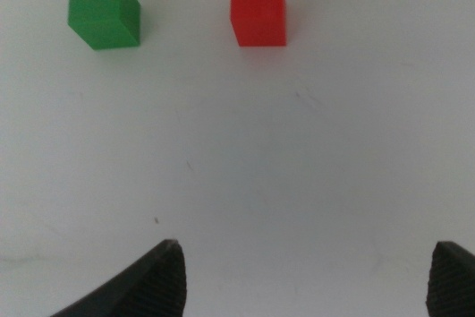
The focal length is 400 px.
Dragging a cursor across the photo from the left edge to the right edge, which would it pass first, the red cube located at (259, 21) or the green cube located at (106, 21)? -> The green cube
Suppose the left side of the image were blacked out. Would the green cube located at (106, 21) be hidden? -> Yes
